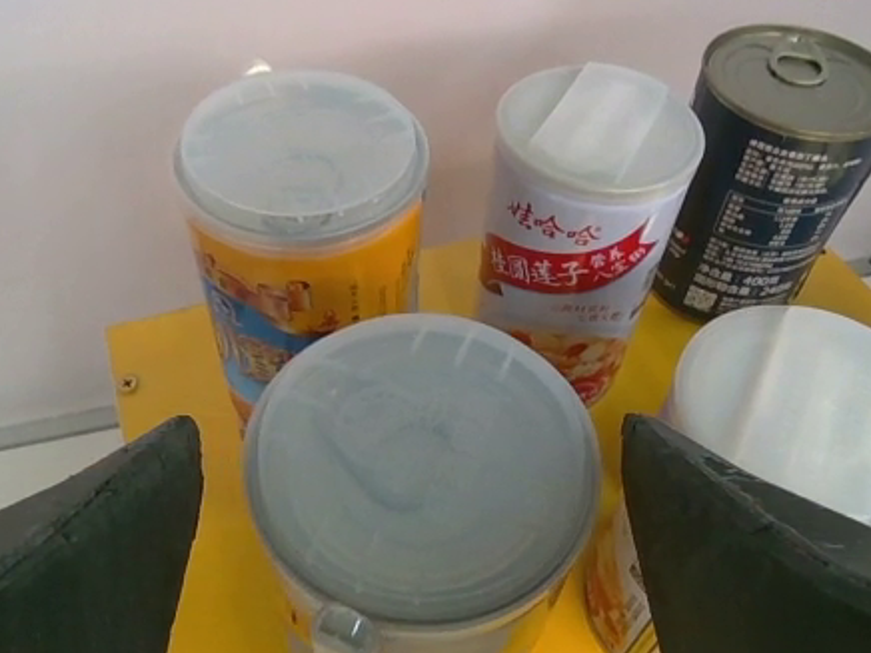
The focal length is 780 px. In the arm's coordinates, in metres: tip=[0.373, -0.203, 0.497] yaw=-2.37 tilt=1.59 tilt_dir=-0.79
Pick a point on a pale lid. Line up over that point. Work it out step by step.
Pale lid: at (422, 468)
Where the gripper would land: (409, 435)
Error right in the image ≈ 0.002 m
Error up in the image ≈ -0.009 m
Image right, in the arm's axes = (cos(yaw), sin(yaw)) = (cos(-2.37), sin(-2.37)) = (-0.717, -0.697)
Image up, in the arm's axes = (-sin(yaw), cos(yaw)) = (0.697, -0.717)
Move = error right * image right + error up * image up = 0.002 * (-0.717, -0.697) + (-0.009) * (0.697, -0.717) = (-0.008, 0.005) m
New position = tip + move = (0.373, -0.203) + (-0.008, 0.005) = (0.365, -0.198) m
Distance to move = sqrt((-0.008)^2 + 0.005^2) = 0.009 m
Lined up before the move (within 0.02 m)? 0.009 < 0.02, so yes
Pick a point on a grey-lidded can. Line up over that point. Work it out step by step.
Grey-lidded can: at (800, 108)
Where the gripper would land: (409, 435)
Error right in the image ≈ 0.144 m
Error up in the image ≈ 0.167 m
Image right, in the arm's axes = (cos(yaw), sin(yaw)) = (cos(-2.37), sin(-2.37)) = (-0.717, -0.697)
Image up, in the arm's axes = (-sin(yaw), cos(yaw)) = (0.697, -0.717)
Move = error right * image right + error up * image up = 0.144 * (-0.717, -0.697) + 0.167 * (0.697, -0.717) = (0.013, -0.220) m
New position = tip + move = (0.373, -0.203) + (0.013, -0.220) = (0.386, -0.423) m
Distance to move = sqrt(0.013^2 + (-0.220)^2) = 0.220 m
Lined up before the move (within 0.02 m)? 0.220 >= 0.02, so no
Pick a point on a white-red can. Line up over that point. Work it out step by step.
White-red can: at (600, 146)
Where the gripper would land: (409, 435)
Error right in the image ≈ 0.058 m
Error up in the image ≈ 0.117 m
Image right, in the arm's axes = (cos(yaw), sin(yaw)) = (cos(-2.37), sin(-2.37)) = (-0.717, -0.697)
Image up, in the arm's axes = (-sin(yaw), cos(yaw)) = (0.697, -0.717)
Move = error right * image right + error up * image up = 0.058 * (-0.717, -0.697) + 0.117 * (0.697, -0.717) = (0.040, -0.124) m
New position = tip + move = (0.373, -0.203) + (0.040, -0.124) = (0.413, -0.327) m
Distance to move = sqrt(0.040^2 + (-0.124)^2) = 0.130 m
Lined up before the move (within 0.02 m)? 0.130 >= 0.02, so no
